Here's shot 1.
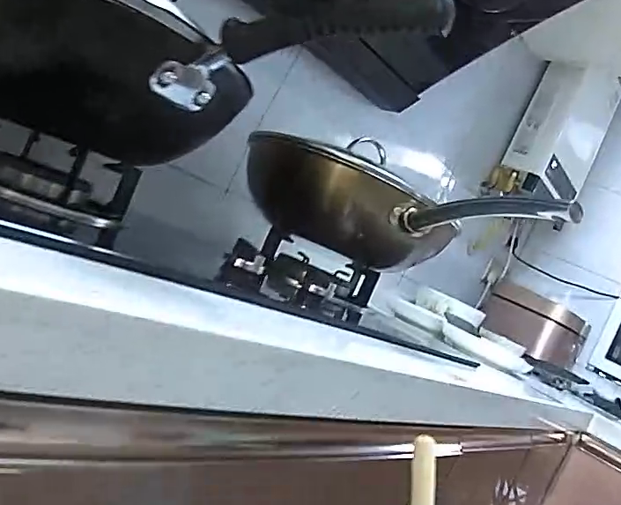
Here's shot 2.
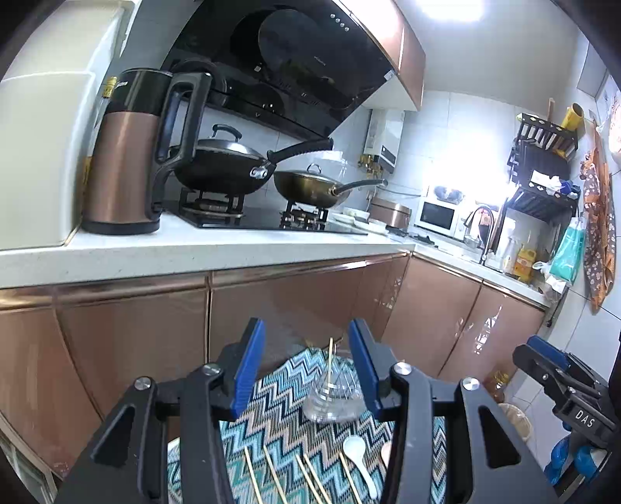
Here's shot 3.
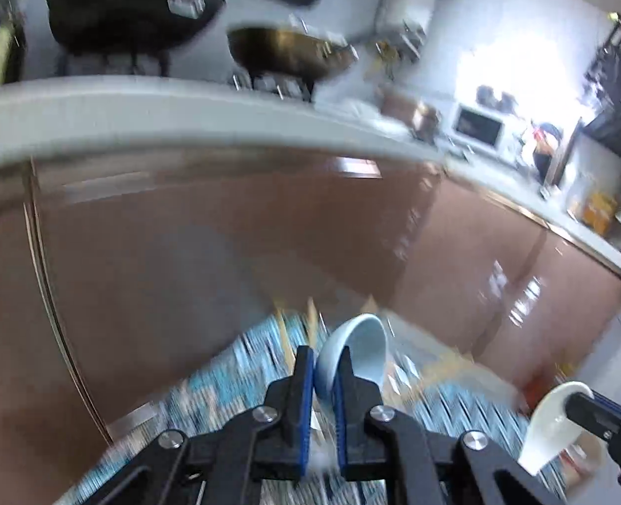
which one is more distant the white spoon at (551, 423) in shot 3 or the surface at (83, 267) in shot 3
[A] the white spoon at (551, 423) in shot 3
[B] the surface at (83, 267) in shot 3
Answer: [B]
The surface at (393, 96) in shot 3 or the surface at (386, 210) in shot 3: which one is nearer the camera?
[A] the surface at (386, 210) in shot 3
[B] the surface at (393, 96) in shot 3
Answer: [A]
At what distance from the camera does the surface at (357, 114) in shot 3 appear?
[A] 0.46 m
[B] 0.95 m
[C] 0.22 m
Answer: [B]
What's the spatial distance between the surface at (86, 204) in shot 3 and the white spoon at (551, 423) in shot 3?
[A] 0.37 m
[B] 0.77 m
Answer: [A]
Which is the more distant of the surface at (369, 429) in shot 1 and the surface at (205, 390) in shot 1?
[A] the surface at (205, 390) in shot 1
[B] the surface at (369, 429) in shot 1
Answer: [B]
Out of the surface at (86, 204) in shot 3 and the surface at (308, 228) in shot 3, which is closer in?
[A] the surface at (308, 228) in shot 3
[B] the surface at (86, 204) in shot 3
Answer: [B]
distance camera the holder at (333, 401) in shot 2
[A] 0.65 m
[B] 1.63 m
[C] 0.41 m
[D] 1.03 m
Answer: [C]
